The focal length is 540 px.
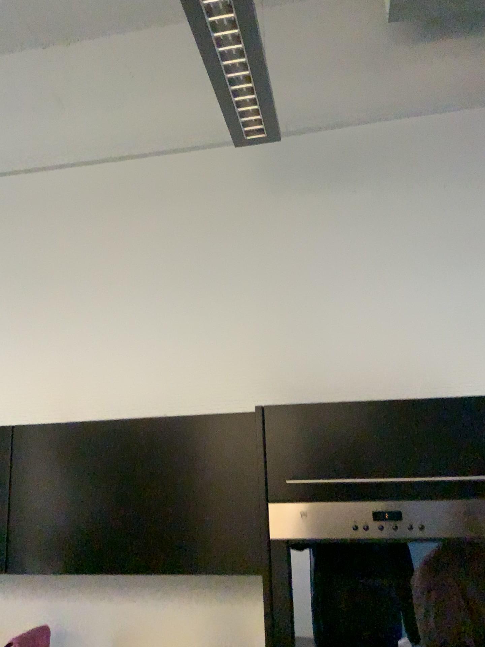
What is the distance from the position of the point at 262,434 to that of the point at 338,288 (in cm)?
71

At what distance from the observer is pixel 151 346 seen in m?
2.06

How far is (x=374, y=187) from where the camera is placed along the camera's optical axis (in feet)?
6.69

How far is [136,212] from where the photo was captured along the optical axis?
220 cm

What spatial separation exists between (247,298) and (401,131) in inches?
34.2

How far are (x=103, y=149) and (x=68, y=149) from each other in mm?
165

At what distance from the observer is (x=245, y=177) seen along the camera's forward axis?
214 centimetres

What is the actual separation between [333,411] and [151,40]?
188 centimetres

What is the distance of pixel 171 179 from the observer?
2.20 meters

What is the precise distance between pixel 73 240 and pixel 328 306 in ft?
3.54

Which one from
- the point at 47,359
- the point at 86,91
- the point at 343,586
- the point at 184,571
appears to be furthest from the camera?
the point at 86,91

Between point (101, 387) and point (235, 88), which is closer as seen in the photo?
point (235, 88)

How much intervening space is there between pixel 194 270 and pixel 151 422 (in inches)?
26.3

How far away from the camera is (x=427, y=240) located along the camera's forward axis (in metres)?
1.96

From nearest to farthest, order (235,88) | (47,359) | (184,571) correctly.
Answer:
1. (235,88)
2. (184,571)
3. (47,359)

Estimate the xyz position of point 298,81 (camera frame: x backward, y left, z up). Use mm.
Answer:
(-2168, -228, 946)

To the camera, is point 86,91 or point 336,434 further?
point 86,91

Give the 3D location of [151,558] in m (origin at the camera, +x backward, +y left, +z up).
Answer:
(-1.56, 0.26, -0.70)

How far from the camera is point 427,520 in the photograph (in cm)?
122

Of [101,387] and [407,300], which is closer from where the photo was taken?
[407,300]

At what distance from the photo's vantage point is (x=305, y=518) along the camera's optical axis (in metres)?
1.27

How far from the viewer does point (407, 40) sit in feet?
6.97

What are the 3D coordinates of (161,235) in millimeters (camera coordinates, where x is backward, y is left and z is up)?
(-2158, 319, 326)
